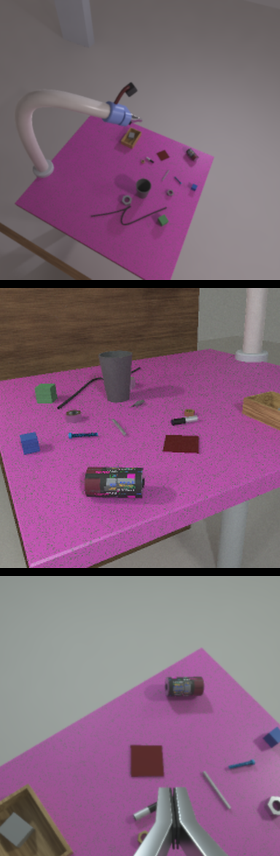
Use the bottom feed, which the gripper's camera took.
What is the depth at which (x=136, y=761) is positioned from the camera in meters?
0.44

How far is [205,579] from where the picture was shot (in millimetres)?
2021

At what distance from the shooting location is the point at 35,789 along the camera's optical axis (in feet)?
1.35

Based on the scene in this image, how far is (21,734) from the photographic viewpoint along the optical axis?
1.35 meters

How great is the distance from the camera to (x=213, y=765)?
1.503 ft

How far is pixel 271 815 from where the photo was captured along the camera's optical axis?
428mm

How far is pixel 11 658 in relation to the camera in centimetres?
153.2

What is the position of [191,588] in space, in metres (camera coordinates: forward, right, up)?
(1.958, 0.349, 0.847)

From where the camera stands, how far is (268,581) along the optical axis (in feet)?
6.90

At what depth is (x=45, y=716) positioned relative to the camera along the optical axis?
1403 millimetres
